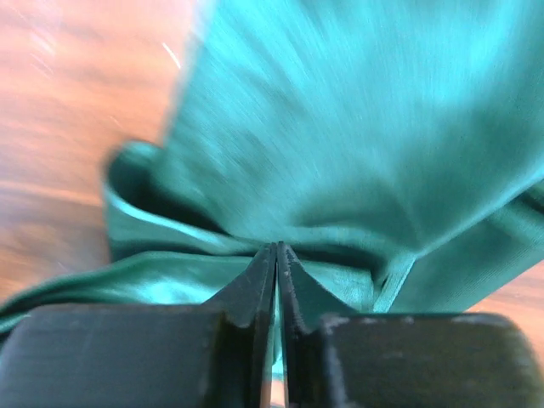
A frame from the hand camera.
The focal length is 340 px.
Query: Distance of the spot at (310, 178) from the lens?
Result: Relative to the camera, the spot at (310, 178) sits at a depth of 15.3 centimetres.
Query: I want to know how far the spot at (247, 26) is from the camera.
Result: The spot at (247, 26) sits 11.9 centimetres from the camera.
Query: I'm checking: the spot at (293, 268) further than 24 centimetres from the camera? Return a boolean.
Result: False
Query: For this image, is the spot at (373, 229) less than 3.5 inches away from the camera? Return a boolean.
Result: False
